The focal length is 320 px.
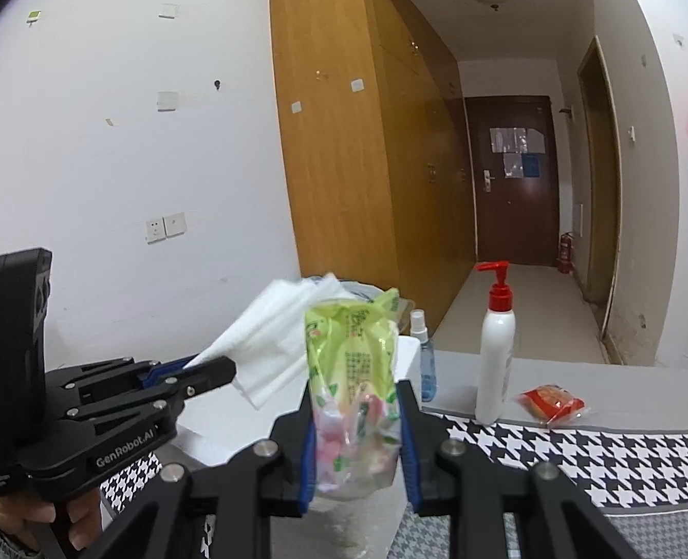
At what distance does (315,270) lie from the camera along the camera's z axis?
1.727 meters

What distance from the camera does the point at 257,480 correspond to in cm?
6.3

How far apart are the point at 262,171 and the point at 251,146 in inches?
5.73

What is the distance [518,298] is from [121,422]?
287.6 centimetres

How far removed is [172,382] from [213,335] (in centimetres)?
124.3

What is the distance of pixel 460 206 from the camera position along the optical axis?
8.965 ft

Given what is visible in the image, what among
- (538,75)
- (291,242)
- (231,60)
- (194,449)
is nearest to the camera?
(194,449)

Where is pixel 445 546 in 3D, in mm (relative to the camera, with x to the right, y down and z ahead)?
(87, 233, 192)

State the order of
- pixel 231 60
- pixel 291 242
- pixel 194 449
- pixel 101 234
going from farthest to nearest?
1. pixel 291 242
2. pixel 231 60
3. pixel 101 234
4. pixel 194 449

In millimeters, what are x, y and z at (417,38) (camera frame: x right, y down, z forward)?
(490, -1738, 1719)

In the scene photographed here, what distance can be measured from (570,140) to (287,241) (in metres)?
3.130

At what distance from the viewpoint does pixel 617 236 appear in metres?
1.403

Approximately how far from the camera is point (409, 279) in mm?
1617

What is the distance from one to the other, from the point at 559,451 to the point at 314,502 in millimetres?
310

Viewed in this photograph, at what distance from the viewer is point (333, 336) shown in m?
0.108

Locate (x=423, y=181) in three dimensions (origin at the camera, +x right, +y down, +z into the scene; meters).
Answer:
(0.468, -0.595, 1.782)

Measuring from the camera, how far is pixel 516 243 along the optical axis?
10.909 feet

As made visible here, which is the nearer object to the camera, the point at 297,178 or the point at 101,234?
the point at 101,234

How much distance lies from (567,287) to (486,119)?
2.081 m

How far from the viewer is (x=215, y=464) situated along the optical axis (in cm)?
14.1

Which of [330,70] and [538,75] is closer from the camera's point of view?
[330,70]

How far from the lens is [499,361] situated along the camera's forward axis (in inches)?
12.03

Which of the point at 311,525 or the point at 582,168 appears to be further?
the point at 582,168
